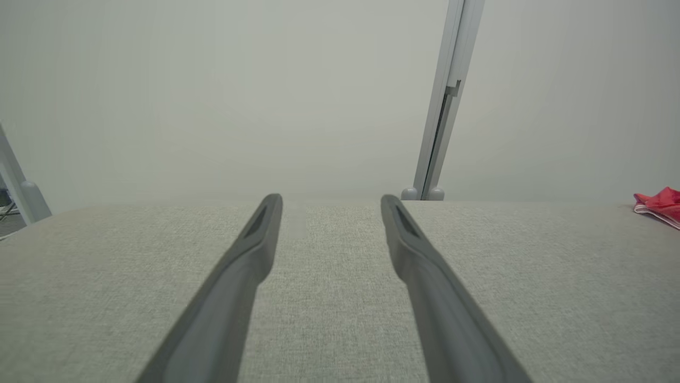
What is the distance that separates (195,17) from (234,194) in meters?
0.393

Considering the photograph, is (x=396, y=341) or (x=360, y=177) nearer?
(x=396, y=341)

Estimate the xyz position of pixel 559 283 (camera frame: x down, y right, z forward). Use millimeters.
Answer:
(88, 198, 229)

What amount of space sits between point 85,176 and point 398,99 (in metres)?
0.790

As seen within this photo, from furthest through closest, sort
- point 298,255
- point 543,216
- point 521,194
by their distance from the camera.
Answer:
1. point 521,194
2. point 543,216
3. point 298,255

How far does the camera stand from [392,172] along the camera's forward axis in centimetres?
66.8

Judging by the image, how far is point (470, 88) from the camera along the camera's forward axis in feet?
1.904

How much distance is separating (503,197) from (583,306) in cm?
58.0

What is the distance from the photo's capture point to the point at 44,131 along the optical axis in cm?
58.0

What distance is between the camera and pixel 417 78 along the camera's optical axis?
56.5cm

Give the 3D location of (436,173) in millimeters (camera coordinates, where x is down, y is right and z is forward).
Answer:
(-31, 253, 680)

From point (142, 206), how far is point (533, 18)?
0.777 metres

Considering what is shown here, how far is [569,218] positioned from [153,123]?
2.574 feet

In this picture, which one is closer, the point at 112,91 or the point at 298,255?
the point at 298,255

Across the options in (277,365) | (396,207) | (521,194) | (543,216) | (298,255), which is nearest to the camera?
(396,207)

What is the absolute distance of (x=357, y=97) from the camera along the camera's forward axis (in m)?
0.577

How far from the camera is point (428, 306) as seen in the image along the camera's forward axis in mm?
63

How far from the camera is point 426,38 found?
1.734 ft

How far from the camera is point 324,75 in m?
0.553

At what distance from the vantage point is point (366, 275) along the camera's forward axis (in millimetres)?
233

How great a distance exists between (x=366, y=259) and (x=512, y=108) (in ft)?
1.886

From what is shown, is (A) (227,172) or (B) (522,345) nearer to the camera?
(B) (522,345)

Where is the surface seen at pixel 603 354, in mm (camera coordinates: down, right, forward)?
(117, 183, 170)
